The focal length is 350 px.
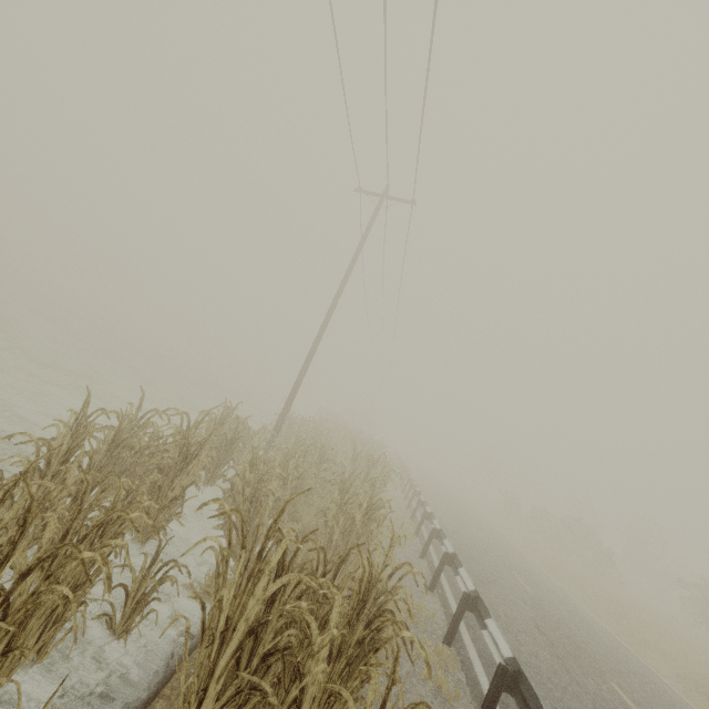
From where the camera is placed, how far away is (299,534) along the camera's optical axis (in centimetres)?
784

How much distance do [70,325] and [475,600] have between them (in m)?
26.0

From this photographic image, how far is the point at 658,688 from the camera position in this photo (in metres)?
8.87

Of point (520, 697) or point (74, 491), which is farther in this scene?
point (520, 697)

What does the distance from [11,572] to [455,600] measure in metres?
7.84

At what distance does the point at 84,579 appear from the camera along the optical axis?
3213mm

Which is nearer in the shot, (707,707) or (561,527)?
(707,707)

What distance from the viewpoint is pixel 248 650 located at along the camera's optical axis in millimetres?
2805

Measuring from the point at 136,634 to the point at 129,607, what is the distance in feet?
2.11

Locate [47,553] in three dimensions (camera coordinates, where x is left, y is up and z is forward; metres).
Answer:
(2.00, -1.29, 2.30)

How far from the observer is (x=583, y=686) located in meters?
6.64

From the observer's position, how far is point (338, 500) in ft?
21.3

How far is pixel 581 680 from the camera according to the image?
6.82m

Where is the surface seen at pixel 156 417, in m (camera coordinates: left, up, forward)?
(6.80, -2.15, 12.19)

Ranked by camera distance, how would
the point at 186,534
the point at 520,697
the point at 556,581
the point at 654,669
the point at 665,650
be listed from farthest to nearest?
the point at 556,581, the point at 665,650, the point at 654,669, the point at 186,534, the point at 520,697

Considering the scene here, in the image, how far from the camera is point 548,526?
28.9 metres

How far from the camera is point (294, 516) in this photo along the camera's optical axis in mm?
8094

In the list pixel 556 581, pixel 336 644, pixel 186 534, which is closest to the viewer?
pixel 336 644

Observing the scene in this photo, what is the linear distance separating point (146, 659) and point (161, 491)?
2.02 m

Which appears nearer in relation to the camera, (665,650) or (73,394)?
(73,394)

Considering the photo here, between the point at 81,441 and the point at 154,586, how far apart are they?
5.79ft
